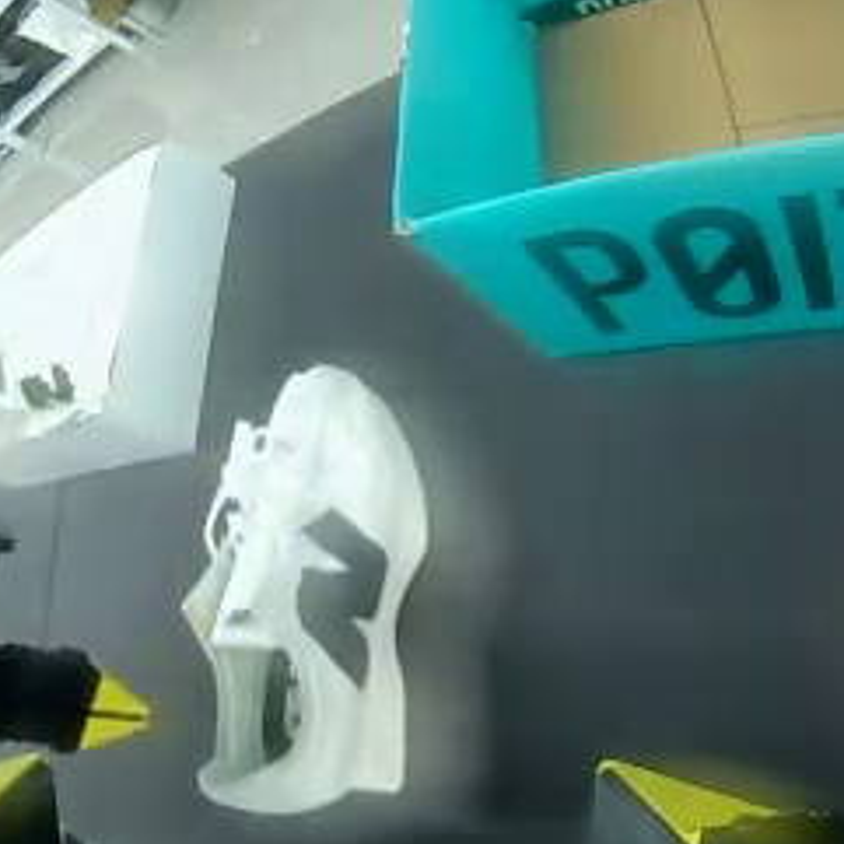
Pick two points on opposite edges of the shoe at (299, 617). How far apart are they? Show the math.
Real size ≈ 28.3 cm
Edge pixels: (281, 814), (324, 368)
Apparent size = √((324 − 281)² + (814 − 368)²) = 448 px
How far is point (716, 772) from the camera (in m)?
0.320
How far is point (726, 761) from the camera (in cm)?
31.7
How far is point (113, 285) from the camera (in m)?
0.746
